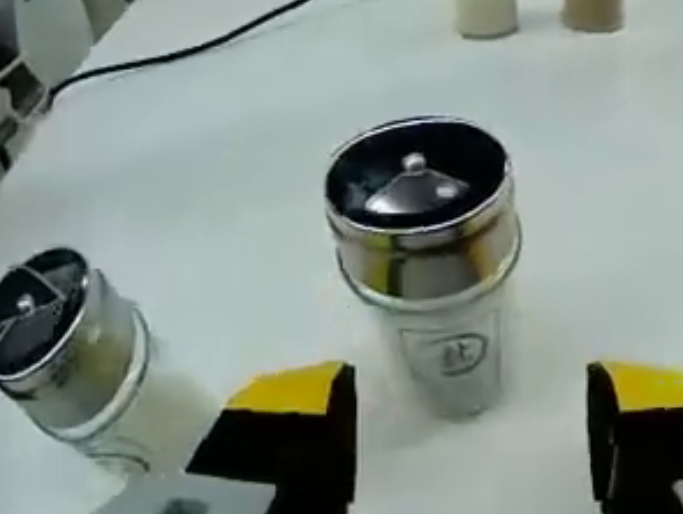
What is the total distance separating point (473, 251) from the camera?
3.91 inches

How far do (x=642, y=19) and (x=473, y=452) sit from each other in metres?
0.384

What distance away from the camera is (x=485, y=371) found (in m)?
0.134

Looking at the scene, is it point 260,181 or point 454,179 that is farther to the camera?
point 260,181

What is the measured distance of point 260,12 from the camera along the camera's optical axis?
510 millimetres

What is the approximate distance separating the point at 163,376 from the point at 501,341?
0.316ft

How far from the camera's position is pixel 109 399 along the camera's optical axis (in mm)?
108

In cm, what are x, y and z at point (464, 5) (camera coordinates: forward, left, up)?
(33.2, -8.9, 19.4)

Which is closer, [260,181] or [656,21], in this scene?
[260,181]

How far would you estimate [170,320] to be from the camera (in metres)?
0.217

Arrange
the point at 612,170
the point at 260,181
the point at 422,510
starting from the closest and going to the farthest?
the point at 422,510
the point at 612,170
the point at 260,181

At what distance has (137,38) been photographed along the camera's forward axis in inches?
22.20

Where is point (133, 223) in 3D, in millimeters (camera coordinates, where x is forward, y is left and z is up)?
(275, 127, 14)

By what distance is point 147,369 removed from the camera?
12.3cm

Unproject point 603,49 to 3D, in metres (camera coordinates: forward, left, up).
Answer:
(0.298, -0.190, 0.151)

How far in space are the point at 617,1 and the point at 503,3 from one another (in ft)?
0.311

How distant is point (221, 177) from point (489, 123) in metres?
0.163

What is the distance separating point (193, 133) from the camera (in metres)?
0.335

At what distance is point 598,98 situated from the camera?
0.842 ft

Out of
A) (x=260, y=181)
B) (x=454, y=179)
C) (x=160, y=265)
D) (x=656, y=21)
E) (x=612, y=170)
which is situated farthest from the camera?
(x=656, y=21)

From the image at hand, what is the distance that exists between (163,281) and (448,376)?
6.22 inches

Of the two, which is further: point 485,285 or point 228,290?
point 228,290

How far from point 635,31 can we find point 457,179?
0.336m
